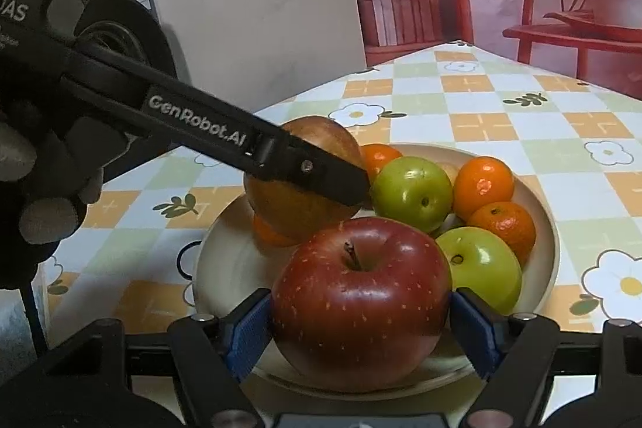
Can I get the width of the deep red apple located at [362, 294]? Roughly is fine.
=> About 5 cm, judging by the image.
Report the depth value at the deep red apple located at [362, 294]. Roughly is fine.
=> Around 11 cm.
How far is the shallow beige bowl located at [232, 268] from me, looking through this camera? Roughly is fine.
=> I'd estimate 24 cm.
